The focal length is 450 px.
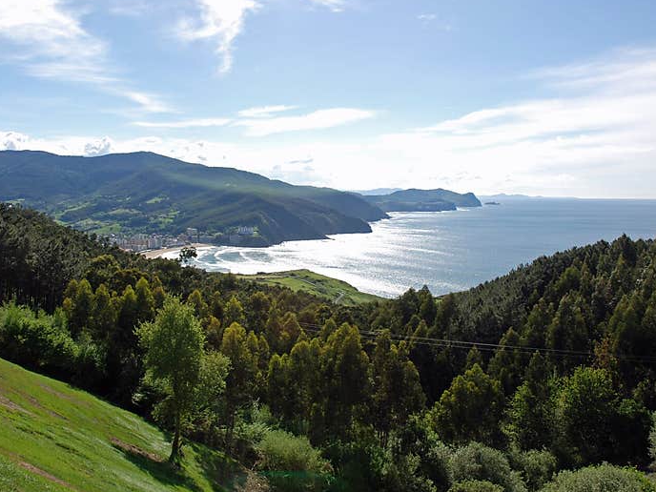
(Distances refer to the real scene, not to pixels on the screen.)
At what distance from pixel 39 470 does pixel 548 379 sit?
65.5 m

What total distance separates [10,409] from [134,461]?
31.7 ft

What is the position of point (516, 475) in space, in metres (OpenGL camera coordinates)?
(18.07, -22.27, -43.74)

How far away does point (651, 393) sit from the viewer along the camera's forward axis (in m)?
63.8

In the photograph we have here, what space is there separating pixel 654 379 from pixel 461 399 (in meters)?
31.2

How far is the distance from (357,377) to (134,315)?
3303 centimetres

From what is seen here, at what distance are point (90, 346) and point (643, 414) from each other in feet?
226

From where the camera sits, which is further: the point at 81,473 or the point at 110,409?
the point at 110,409

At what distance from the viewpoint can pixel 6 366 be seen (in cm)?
3768

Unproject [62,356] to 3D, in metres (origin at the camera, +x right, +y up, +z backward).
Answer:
(-31.32, -13.02, -49.86)

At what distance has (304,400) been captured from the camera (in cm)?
5508

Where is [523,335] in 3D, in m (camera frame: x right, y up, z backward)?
(33.83, -15.78, -80.50)

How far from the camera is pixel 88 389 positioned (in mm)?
52833

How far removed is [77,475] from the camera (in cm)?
2236

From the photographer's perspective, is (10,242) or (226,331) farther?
(10,242)

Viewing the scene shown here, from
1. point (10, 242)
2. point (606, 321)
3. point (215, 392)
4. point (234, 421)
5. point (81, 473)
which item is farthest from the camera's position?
point (606, 321)

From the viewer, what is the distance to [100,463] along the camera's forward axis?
27.0 meters

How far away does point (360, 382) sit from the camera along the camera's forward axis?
51616mm

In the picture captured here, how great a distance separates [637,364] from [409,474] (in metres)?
45.2

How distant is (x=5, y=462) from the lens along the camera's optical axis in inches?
699

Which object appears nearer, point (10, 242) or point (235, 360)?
point (235, 360)

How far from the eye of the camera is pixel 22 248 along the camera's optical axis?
68.0 m

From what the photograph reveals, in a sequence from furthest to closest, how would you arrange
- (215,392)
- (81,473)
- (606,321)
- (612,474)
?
1. (606,321)
2. (215,392)
3. (612,474)
4. (81,473)
